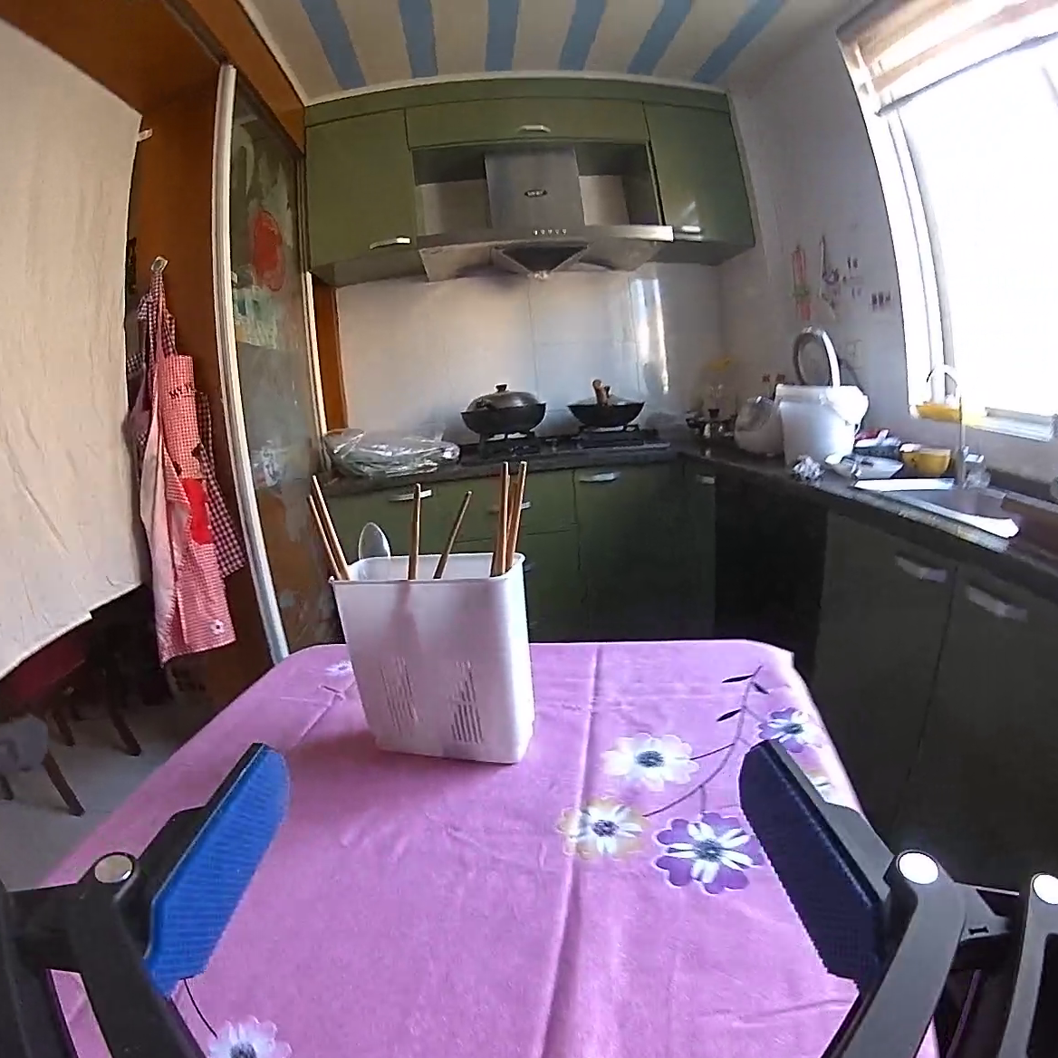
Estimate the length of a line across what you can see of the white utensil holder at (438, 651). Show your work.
Actual size ≈ 16.7 cm
Opposite edges: (426, 555), (441, 756)
Apparent size = √((441 − 426)² + (756 − 555)²) = 202 px
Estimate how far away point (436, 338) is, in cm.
220.2
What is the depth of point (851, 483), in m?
1.04
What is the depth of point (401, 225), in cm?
171.3
